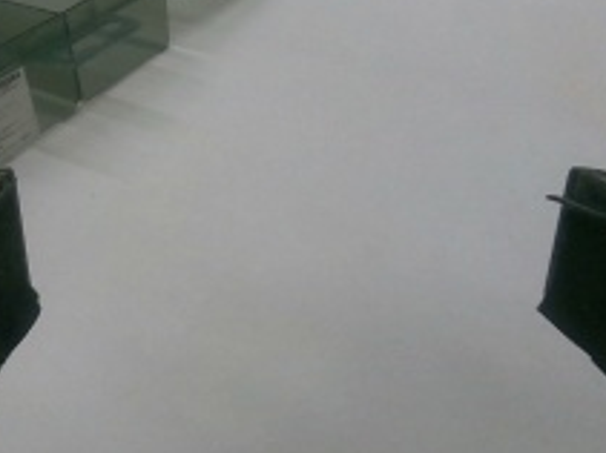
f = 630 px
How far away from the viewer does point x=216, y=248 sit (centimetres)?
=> 19.2 cm.
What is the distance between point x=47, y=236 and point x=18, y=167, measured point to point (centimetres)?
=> 4.2 cm.
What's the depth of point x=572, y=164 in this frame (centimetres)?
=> 22.8 cm.
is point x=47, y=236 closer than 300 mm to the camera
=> Yep.
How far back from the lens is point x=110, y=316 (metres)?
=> 0.171 m.
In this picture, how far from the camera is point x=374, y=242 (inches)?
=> 7.7 in.
